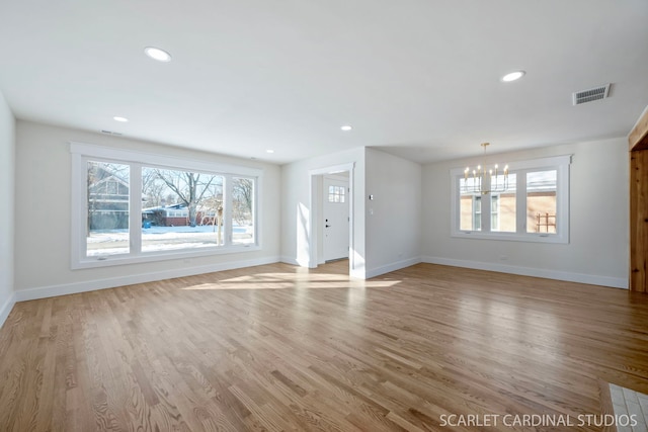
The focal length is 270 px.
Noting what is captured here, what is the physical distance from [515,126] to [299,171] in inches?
169

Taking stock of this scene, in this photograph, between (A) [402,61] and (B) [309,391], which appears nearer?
(B) [309,391]

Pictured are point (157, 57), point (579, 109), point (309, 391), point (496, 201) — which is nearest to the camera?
point (309, 391)

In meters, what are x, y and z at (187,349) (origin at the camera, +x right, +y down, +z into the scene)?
(-1.25, 1.22, 2.45)

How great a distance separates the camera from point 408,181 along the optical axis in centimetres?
645

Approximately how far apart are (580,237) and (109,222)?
8.37 meters

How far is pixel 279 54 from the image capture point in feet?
7.20

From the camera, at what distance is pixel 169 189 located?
17.3 feet

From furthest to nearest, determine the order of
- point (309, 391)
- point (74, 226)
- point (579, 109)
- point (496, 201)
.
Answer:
point (496, 201)
point (74, 226)
point (579, 109)
point (309, 391)

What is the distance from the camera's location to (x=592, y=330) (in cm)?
283

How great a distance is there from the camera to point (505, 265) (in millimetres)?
5688

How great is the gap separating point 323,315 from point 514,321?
2228 millimetres

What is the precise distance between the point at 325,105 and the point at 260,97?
0.76m

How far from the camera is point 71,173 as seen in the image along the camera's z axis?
4152mm

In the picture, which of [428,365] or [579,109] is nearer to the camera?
[428,365]

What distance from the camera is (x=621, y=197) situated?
452 cm

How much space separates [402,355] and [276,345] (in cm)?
115

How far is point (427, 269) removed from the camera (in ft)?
19.7

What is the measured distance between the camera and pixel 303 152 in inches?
221

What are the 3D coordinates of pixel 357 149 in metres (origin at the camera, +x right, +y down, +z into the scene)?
(0.66, -1.31, 5.23)

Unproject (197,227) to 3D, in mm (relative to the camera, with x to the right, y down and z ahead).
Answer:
(-2682, 237, 5691)

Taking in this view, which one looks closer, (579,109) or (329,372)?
(329,372)

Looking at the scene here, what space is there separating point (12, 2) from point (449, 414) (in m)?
3.74
